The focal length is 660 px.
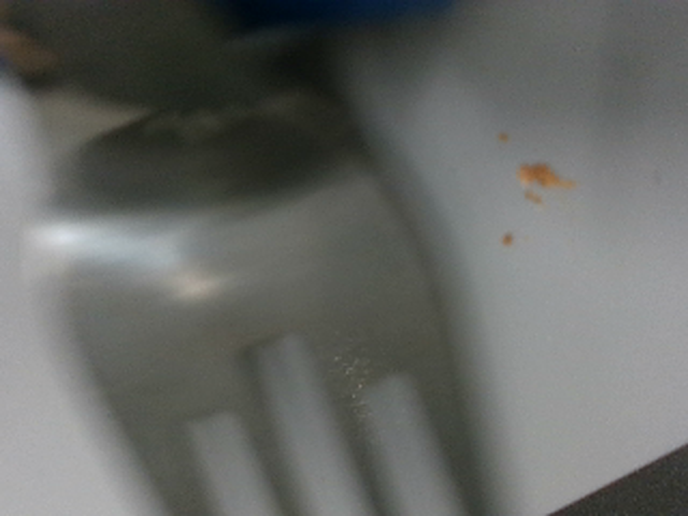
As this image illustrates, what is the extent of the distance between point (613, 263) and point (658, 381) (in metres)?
0.017

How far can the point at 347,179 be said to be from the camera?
6.9 centimetres

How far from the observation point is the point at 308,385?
0.258 feet

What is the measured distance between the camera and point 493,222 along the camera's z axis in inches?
2.82

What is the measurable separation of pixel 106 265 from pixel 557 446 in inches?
2.26

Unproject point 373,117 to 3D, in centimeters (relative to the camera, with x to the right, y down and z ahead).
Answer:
(0.2, -1.4, 6.7)

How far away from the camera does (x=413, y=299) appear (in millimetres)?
74

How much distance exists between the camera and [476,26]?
65 millimetres

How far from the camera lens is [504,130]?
0.068m

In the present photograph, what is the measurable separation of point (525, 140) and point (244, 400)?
4.4cm

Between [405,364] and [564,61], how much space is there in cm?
3.7

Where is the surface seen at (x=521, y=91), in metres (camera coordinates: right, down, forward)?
(0.017, -0.017, 0.067)

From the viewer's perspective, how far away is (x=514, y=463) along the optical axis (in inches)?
3.24

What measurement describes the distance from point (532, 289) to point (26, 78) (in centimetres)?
5.7

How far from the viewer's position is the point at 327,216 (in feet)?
0.233

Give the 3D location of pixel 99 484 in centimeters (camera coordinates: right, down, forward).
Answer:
(-3.0, 2.7, 7.9)

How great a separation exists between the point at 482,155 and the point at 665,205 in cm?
2.1

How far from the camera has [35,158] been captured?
67 mm
